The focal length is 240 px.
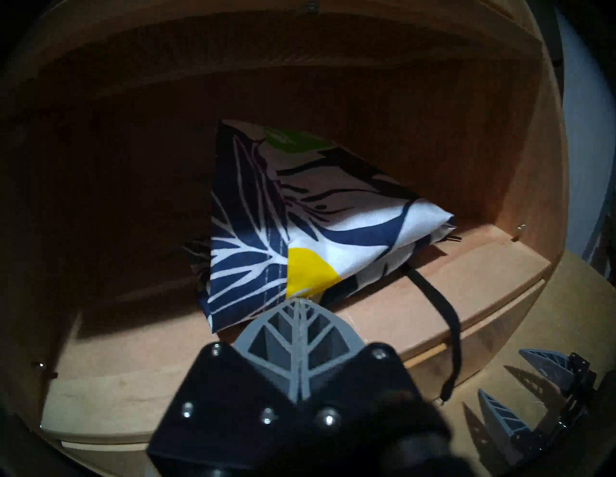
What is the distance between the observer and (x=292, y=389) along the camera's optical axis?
0.063 m

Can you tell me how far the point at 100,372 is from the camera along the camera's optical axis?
0.348 feet

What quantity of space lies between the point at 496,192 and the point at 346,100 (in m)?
0.290

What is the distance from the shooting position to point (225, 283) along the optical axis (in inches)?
4.71

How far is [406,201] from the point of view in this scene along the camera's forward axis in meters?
0.150

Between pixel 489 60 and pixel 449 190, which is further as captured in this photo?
pixel 449 190

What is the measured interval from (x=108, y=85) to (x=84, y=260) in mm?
155

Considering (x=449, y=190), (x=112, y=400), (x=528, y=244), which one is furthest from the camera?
(x=449, y=190)

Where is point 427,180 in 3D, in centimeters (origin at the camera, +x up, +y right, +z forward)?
(6.9, 15.0, 27.5)

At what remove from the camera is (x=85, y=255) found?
0.581 feet

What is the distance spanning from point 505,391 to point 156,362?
0.355m

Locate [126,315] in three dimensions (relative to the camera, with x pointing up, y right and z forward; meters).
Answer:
(-0.052, -0.119, 0.140)

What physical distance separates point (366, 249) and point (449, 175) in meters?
0.185

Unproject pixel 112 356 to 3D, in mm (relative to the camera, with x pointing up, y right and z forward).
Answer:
(-69, -112, 115)

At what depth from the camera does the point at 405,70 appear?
0.254 metres

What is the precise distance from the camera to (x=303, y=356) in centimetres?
7.7

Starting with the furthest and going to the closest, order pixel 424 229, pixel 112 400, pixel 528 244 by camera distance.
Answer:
pixel 528 244
pixel 424 229
pixel 112 400

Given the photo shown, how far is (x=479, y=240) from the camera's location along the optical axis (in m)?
0.188

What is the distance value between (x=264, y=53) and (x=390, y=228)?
17.9 centimetres

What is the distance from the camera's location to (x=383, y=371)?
65 millimetres

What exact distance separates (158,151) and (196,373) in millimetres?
360

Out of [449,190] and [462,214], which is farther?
[449,190]

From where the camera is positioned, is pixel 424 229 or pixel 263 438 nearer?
pixel 263 438
